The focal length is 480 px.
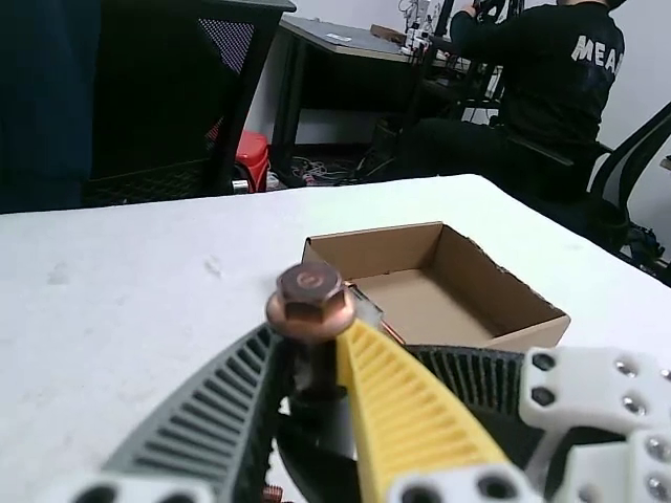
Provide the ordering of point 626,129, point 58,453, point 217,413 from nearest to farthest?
point 217,413 < point 58,453 < point 626,129

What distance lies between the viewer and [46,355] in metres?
0.274

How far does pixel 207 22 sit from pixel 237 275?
12.13 inches

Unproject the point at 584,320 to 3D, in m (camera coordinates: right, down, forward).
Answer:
(0.244, 0.070, 0.454)

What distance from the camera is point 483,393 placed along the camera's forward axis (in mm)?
119

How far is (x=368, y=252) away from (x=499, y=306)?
0.385ft

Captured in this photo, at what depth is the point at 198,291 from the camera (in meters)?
0.352

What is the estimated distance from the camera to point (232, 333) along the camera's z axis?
0.326 metres

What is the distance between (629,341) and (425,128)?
117.4 cm

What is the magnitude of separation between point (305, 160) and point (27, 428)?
1902 millimetres

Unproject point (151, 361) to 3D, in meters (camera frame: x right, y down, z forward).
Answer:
(-0.107, 0.069, 0.289)

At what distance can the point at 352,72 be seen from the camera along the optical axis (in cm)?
206.2

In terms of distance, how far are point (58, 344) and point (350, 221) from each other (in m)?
0.300

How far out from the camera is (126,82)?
1.638ft

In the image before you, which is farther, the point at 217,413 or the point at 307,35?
the point at 307,35

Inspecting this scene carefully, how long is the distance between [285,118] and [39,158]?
1568 millimetres

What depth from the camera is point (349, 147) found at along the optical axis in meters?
2.279

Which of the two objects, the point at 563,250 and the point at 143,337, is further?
the point at 563,250

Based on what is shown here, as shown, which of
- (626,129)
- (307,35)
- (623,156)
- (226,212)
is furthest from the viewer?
(626,129)

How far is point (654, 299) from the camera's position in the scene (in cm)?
53.0

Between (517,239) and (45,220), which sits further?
(517,239)

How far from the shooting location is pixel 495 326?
40.0 cm

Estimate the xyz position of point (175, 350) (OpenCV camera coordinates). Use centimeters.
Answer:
(-9.6, 6.5, 30.0)
